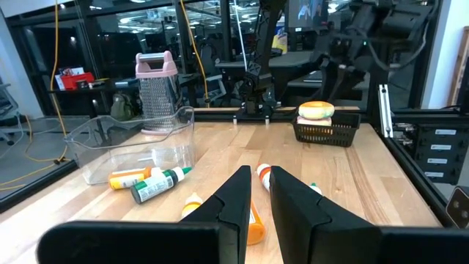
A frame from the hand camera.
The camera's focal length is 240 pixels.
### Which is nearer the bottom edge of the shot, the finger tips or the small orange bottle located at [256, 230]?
The small orange bottle located at [256, 230].

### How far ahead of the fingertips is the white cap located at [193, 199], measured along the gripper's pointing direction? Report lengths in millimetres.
218 mm.

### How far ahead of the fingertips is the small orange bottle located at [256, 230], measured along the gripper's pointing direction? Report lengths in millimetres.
152 mm.

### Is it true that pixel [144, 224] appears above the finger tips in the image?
No.

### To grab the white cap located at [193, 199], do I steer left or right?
Left.

